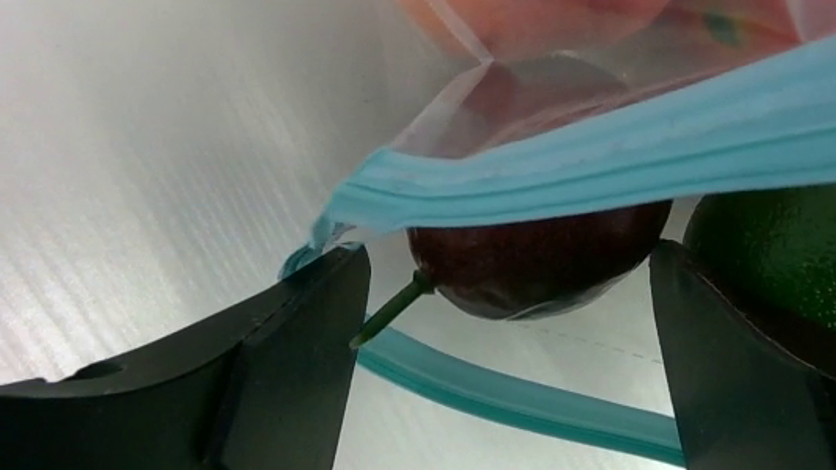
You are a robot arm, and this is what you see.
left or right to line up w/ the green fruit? right
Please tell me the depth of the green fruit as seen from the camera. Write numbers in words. ten centimetres
